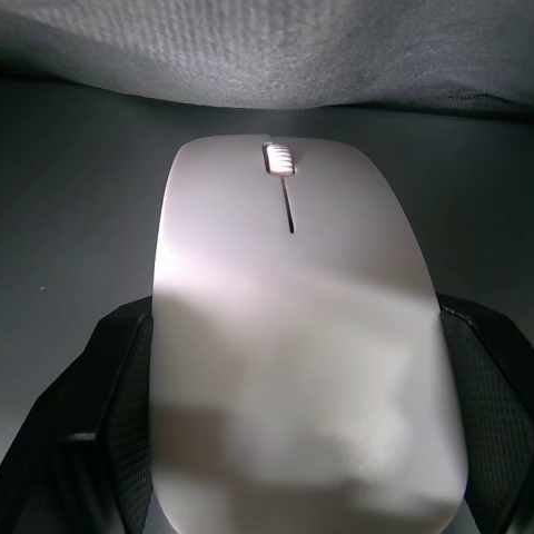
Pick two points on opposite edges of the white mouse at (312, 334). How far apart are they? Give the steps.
True size ≈ 5.2 cm
Edge pixels: (152, 334), (442, 334)
Size in the image = 442 - 152 = 290 px
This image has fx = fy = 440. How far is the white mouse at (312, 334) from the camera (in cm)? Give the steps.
Depth = focal length × true size / size in the image = 440 × 5.2 / 290 = 7.9 cm
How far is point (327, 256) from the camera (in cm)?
8.5
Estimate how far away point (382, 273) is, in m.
0.084
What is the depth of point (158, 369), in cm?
7.5
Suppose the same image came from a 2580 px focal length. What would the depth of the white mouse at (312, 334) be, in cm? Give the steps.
Depth = focal length × true size / size in the image = 2580 × 5.2 / 290 = 46.3 cm
